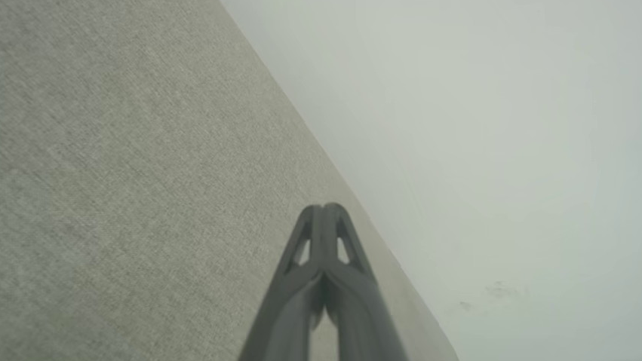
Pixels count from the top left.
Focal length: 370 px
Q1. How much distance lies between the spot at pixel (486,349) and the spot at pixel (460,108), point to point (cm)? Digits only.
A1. 74.6

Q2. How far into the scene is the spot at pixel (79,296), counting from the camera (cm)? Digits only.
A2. 15.5

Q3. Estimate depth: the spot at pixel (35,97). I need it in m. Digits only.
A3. 0.170

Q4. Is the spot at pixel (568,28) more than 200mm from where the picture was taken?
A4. yes

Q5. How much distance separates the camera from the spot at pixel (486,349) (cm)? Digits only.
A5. 100.5

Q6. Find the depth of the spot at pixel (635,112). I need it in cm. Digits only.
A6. 59.5

